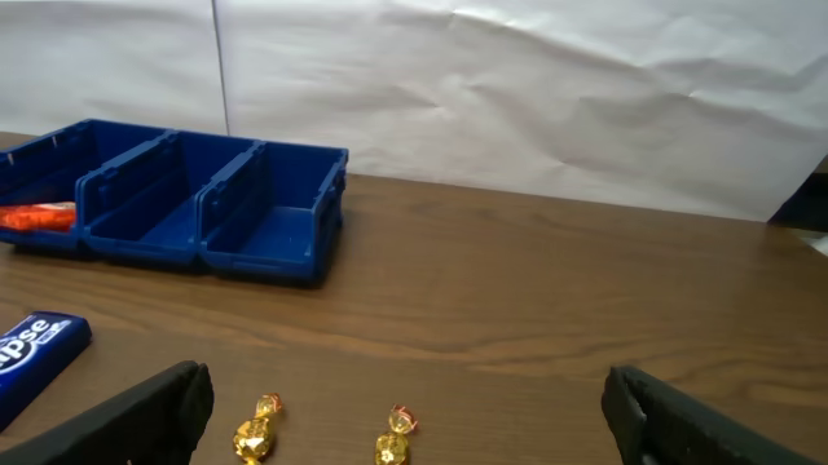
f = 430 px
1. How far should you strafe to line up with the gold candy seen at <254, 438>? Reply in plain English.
The side offset from the fingertips to the gold candy seen at <254, 438> works out to 9.4 centimeters to the left.
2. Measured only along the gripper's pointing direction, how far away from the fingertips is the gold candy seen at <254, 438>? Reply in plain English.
Measured along the approach axis, the fingertips are short of the gold candy seen at <254, 438> by 8.5 centimeters.
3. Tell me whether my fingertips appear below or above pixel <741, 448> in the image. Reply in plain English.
In the image, the fingertips are above pixel <741, 448>.
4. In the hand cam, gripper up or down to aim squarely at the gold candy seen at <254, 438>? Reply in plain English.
In the gripper's camera frame, the direction toward the gold candy seen at <254, 438> is down.
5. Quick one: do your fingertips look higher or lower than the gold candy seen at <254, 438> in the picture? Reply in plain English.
In the picture, the fingertips appear higher than the gold candy seen at <254, 438>.
